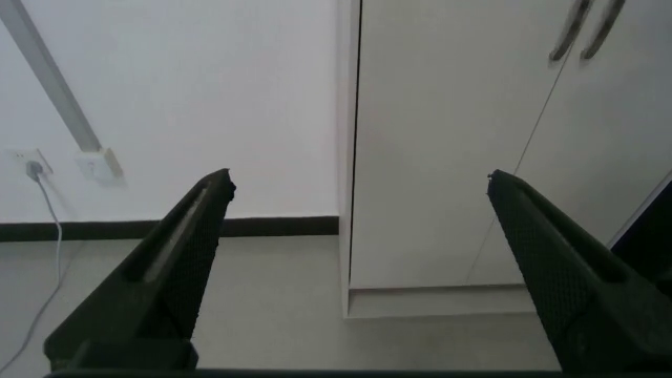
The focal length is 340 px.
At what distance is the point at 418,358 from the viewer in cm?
76.9

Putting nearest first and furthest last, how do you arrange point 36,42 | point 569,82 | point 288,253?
1. point 569,82
2. point 36,42
3. point 288,253

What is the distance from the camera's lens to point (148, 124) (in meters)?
0.764

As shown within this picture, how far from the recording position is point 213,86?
2.353 feet

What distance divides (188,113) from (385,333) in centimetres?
67.3

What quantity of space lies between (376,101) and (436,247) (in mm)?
327

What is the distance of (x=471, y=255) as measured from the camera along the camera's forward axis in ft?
2.168

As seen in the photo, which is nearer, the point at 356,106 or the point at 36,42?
the point at 356,106

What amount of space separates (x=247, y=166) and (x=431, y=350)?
0.614m

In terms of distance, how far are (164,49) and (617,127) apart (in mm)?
784

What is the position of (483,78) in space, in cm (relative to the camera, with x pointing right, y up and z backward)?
(19.0, 14.5, -42.9)

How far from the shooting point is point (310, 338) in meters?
0.796

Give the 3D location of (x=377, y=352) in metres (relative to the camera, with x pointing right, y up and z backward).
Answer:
(0.101, -0.363, -0.778)

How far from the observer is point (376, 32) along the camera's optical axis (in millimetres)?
385

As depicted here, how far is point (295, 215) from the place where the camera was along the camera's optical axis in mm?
960

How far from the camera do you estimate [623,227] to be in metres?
0.629

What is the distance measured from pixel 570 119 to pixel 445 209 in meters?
0.220

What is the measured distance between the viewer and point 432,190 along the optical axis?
54.8 cm

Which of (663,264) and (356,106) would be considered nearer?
(356,106)

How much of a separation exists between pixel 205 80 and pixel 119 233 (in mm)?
550

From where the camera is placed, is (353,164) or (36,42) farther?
(36,42)

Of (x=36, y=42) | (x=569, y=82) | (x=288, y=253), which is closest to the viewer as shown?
(x=569, y=82)

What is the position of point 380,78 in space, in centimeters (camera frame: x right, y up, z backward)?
(5.9, 14.1, -42.2)
